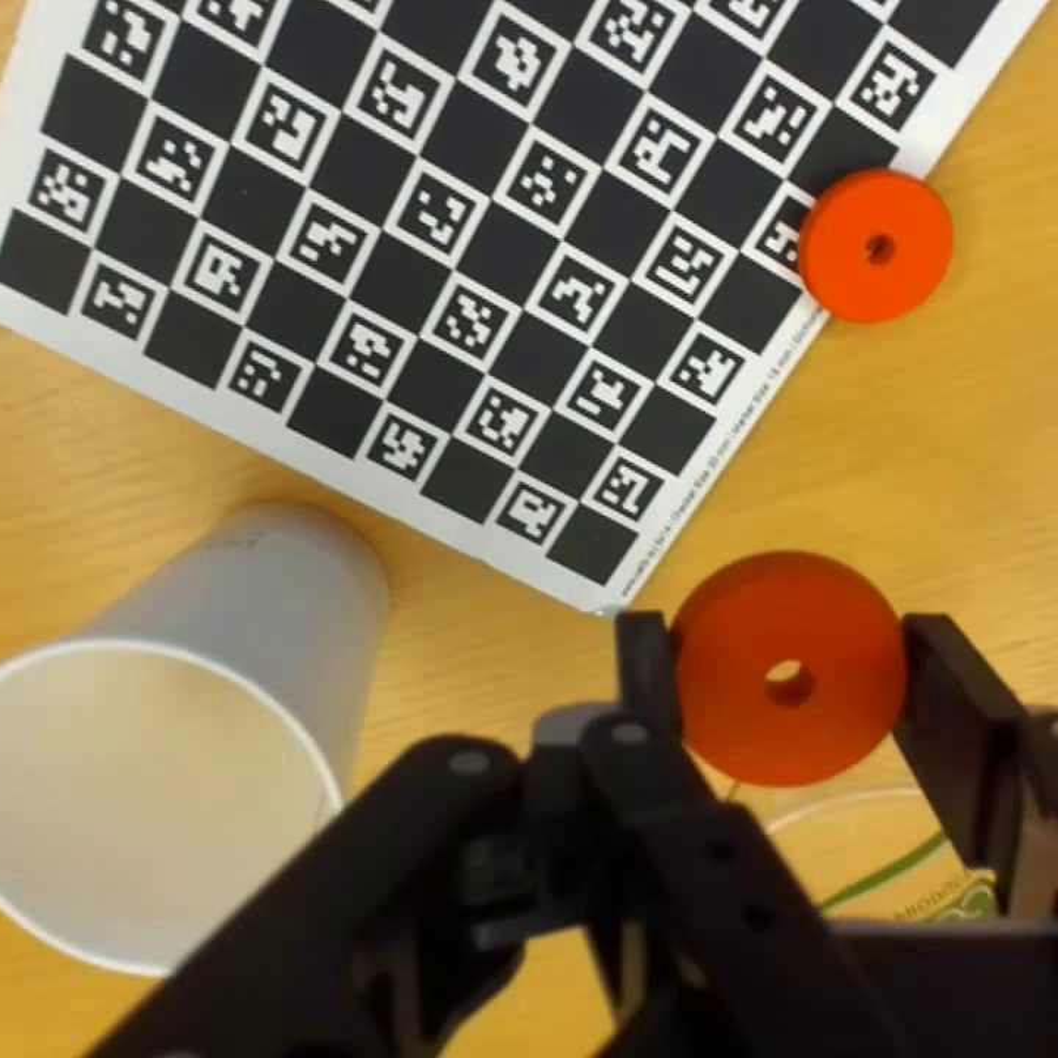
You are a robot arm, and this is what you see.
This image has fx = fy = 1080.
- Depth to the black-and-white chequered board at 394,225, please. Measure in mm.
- Roughly 267 millimetres
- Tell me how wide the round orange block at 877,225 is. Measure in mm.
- Roughly 36 millimetres
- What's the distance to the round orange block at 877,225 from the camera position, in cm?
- Roughly 25.8 centimetres
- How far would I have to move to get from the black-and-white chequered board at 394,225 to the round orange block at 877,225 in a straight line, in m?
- Roughly 0.118 metres
